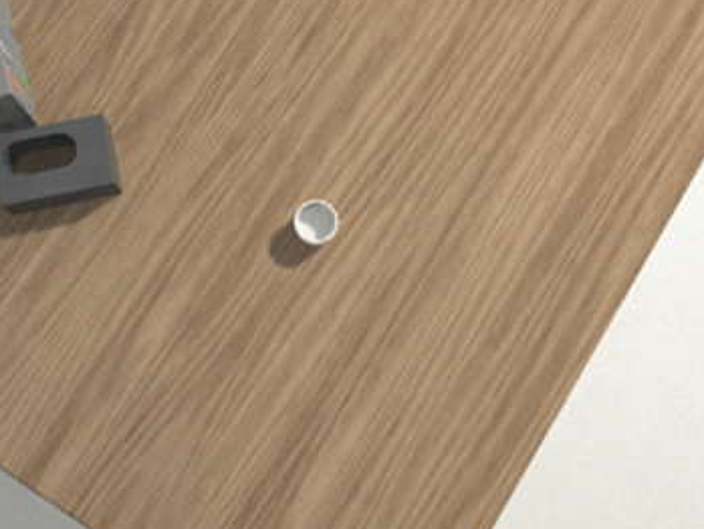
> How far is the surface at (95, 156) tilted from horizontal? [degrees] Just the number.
0
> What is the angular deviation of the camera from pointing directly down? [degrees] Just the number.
11
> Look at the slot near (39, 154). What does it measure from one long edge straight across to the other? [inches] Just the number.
1.0
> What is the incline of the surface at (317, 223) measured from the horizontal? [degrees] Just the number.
1
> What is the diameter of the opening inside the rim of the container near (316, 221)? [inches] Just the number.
1.1
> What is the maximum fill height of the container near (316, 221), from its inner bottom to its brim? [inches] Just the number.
0.6
